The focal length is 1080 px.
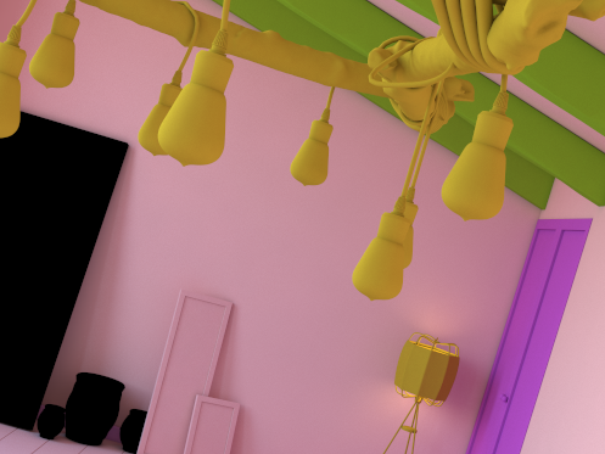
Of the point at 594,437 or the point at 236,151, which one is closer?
the point at 594,437

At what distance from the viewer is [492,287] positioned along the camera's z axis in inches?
326

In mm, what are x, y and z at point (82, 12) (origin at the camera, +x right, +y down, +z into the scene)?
(-1641, -1601, 8331)

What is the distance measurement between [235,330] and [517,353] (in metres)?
2.19

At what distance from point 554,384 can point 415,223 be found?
2294 mm

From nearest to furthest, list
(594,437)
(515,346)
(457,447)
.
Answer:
(594,437)
(515,346)
(457,447)

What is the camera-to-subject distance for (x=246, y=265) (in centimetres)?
831

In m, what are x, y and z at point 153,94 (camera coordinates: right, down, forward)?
(-1.11, -1.00, 8.32)

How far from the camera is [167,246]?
27.3ft

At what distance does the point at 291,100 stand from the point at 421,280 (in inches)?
67.0

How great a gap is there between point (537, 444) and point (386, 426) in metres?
2.18

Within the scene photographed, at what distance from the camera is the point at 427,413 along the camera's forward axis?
8295 millimetres

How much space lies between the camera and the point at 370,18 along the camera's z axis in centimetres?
643

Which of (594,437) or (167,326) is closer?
(594,437)

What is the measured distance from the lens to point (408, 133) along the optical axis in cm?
829

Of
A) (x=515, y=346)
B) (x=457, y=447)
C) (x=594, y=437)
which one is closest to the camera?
(x=594, y=437)

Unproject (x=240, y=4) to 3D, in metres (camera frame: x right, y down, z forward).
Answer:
(-0.45, -1.65, 8.17)

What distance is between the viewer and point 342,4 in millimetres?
6429

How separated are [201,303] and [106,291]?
739 millimetres

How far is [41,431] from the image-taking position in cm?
781

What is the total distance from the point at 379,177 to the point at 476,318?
4.36 feet

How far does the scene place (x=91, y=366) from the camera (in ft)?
27.4
